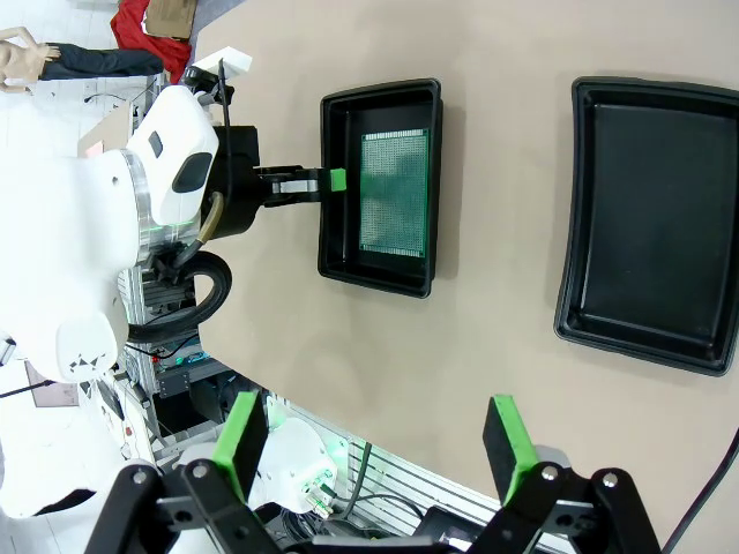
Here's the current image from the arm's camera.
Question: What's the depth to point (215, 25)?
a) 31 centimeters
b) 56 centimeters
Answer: b) 56 centimeters

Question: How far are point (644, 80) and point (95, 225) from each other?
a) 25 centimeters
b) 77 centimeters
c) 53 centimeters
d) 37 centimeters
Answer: d) 37 centimeters

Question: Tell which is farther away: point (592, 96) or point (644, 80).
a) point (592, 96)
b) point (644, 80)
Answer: a) point (592, 96)

